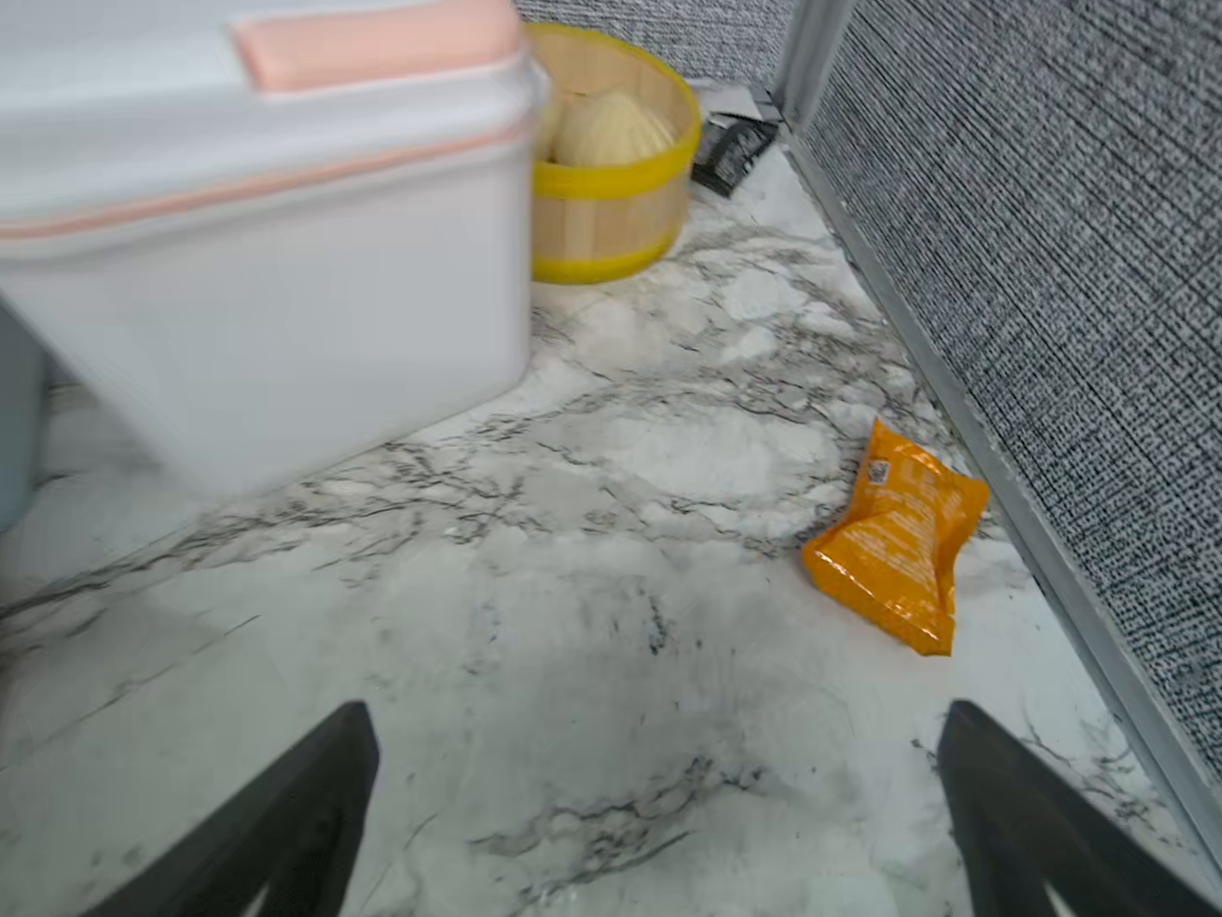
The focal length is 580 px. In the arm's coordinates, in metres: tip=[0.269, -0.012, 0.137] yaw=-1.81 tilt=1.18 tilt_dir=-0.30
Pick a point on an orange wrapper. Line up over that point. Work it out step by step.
Orange wrapper: at (893, 548)
Where the gripper would land: (604, 843)
Gap right in the picture ≈ 0.117 m
Gap up in the picture ≈ 0.101 m
Picture right, in the arm's axes = (cos(yaw), sin(yaw)) = (cos(-1.81), sin(-1.81)) = (-0.237, -0.972)
Picture up, in the arm's axes = (-sin(yaw), cos(yaw)) = (0.972, -0.237)
Move = gap right × picture right + gap up × picture up = 0.117 × (-0.237, -0.972) + 0.101 × (0.972, -0.237) = (0.070, -0.138) m
New position = tip + move = (0.269, -0.012) + (0.070, -0.138) = (0.339, -0.150) m
Distance to move = √(0.070² + (-0.138)²) = 0.155 m
Already lined up (within 0.02 m)? 0.155 ≥ 0.02, so no
